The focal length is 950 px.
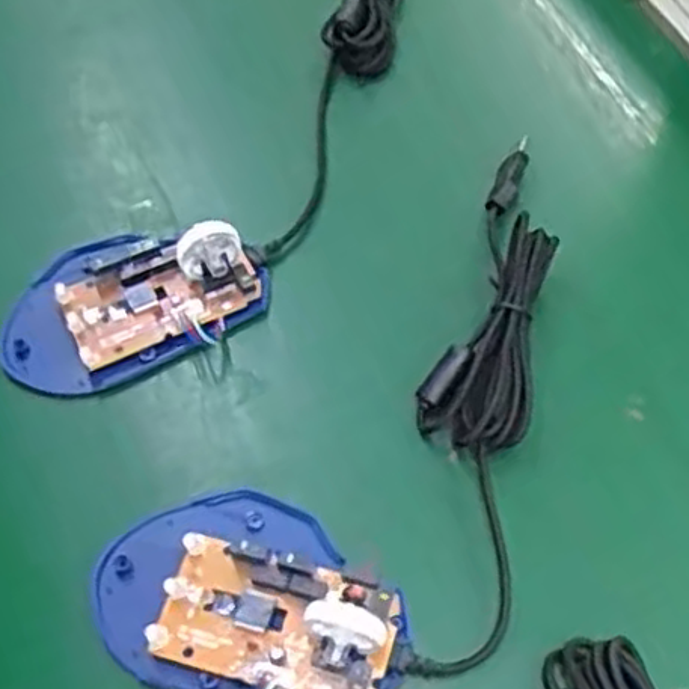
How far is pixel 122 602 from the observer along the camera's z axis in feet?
1.089

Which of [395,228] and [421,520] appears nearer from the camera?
[421,520]

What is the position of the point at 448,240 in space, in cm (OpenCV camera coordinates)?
(4.6, -4.5, 42.3)

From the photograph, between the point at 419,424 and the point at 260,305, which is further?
the point at 260,305

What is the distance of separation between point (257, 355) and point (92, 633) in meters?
0.127

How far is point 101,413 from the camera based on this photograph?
382mm

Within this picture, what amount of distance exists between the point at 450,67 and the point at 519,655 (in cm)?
29.1

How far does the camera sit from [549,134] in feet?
1.489

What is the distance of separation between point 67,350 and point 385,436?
0.135m

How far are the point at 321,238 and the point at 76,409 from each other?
12.9 cm

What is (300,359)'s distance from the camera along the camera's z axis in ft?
1.287

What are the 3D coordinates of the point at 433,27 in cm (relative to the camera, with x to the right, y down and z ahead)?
(4.6, -16.1, 49.5)

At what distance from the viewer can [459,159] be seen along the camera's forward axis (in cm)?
44.7

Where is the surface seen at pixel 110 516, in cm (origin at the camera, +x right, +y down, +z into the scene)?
(-8.7, 6.4, 35.3)

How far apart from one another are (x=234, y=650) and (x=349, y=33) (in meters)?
0.303

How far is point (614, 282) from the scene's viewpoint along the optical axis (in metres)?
0.432

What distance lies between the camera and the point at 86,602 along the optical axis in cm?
33.3

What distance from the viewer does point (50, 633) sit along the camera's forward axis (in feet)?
1.093

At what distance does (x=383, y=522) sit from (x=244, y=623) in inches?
2.51

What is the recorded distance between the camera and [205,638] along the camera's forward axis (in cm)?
31.8
